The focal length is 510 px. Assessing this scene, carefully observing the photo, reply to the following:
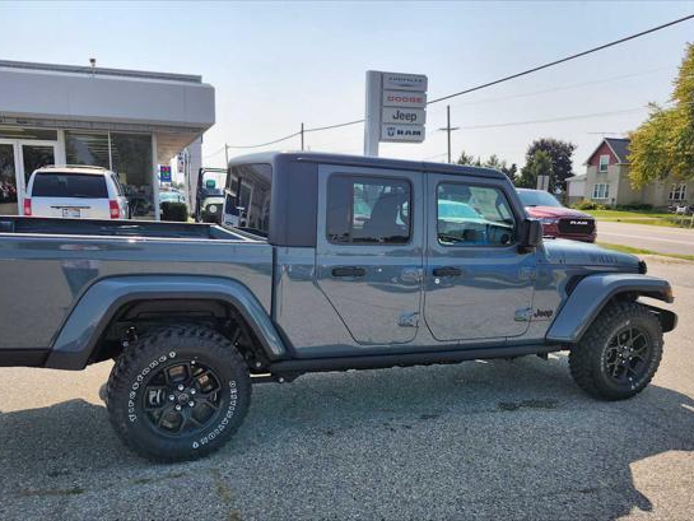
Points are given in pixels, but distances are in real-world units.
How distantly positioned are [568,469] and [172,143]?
62.5ft

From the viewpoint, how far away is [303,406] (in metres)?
4.01

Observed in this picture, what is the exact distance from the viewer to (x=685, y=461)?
11.2 feet

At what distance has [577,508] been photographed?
283 centimetres

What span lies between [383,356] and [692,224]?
34915 millimetres

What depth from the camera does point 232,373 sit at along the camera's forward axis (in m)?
3.15

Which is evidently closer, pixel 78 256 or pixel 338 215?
pixel 78 256

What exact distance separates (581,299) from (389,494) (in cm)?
230

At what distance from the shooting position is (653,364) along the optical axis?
445 centimetres

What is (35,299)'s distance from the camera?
2767 millimetres

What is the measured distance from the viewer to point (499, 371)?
5.05 m

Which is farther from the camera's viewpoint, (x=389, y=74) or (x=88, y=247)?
(x=389, y=74)

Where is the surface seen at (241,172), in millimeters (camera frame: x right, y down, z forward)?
(-841, -699, 4032)

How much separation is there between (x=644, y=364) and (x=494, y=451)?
193 cm

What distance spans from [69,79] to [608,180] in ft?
182

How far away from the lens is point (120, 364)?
297 cm

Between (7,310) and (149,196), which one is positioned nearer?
(7,310)

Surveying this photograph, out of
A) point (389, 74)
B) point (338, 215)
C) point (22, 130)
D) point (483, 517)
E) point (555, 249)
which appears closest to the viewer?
point (483, 517)

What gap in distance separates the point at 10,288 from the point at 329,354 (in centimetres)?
192

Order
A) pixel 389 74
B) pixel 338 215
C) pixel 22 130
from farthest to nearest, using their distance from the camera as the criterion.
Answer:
pixel 22 130, pixel 389 74, pixel 338 215

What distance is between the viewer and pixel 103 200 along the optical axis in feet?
29.9

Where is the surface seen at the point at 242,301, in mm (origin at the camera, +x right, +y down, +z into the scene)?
(-636, 248, 3086)

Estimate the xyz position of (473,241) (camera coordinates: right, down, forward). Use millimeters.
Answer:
(948, -144, 3873)
